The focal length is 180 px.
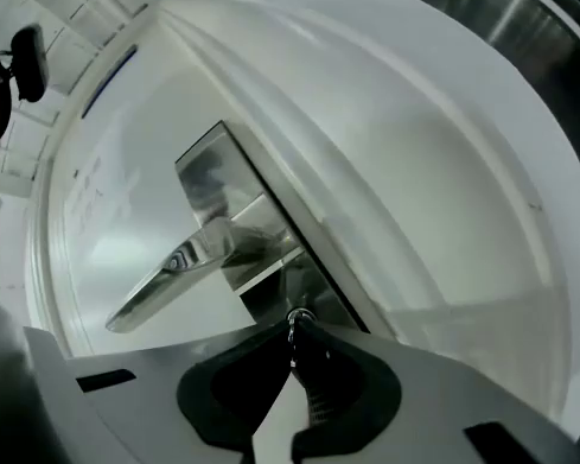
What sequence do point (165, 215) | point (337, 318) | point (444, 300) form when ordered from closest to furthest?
point (444, 300) < point (337, 318) < point (165, 215)

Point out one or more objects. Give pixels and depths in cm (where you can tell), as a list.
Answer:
- key [295, 318]
- lever handle [174, 269]: 7.8 cm

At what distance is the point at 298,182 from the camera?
108mm

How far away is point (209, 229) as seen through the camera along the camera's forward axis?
8.6 centimetres

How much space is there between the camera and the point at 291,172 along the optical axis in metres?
0.110

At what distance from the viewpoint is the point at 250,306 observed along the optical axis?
0.128 meters

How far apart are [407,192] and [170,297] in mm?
153

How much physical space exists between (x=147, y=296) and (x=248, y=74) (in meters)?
0.179

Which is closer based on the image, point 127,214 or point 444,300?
point 444,300

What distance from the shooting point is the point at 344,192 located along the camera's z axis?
0.099m

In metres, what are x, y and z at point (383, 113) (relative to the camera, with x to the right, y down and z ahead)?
(0.057, -0.072, 0.090)

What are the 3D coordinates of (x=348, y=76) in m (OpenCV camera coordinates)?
(0.039, -0.104, 0.095)

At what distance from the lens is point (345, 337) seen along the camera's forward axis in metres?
0.078

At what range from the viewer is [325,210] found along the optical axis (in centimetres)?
10.2

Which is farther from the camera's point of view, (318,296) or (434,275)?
(318,296)

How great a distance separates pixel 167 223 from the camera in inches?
6.61

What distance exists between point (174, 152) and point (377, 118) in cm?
20.1

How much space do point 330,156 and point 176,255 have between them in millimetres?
101
